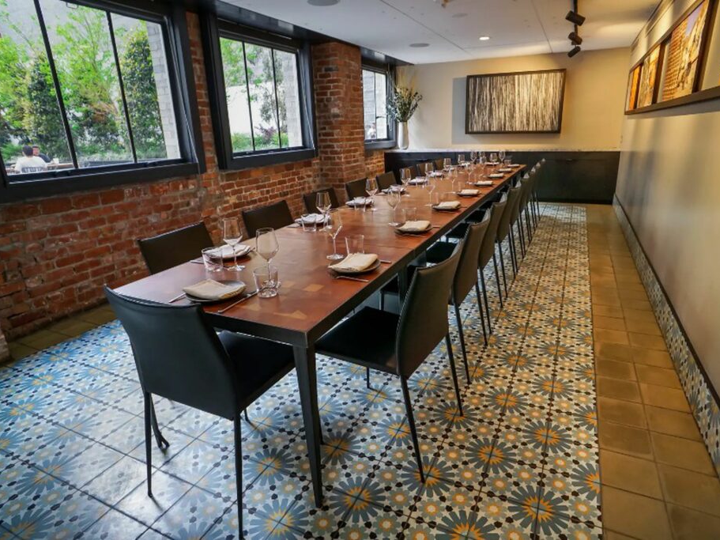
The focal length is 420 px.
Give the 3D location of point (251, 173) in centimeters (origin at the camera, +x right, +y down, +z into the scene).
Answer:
(-127, -114, 498)

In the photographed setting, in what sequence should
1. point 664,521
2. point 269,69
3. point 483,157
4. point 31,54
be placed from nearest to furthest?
point 664,521 → point 31,54 → point 269,69 → point 483,157

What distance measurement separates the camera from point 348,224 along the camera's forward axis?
9.09 feet

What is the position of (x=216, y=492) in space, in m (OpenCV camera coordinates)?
(-0.58, 0.90, 1.71)

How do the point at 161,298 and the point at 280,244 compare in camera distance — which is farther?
the point at 280,244

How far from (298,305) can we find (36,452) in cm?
151

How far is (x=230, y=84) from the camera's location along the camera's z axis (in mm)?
4717

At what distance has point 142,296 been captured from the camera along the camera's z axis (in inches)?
67.2

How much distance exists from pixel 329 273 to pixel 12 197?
98.4 inches

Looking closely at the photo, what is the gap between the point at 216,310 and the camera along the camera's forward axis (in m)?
1.55

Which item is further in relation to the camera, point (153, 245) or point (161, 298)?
point (153, 245)

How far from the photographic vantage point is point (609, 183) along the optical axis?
689 centimetres

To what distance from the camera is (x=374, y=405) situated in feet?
7.24

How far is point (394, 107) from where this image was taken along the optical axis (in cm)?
813

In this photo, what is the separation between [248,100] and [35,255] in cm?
284

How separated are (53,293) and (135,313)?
8.10ft

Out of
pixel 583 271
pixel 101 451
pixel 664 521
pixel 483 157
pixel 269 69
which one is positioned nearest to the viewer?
pixel 664 521

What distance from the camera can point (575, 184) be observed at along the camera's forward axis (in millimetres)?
7099

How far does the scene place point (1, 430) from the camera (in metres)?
2.14

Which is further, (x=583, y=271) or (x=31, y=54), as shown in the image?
(x=583, y=271)

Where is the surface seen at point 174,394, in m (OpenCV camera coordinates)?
(-0.69, 0.47, 1.60)

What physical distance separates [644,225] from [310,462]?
3.99 meters

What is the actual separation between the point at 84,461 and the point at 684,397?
294 cm
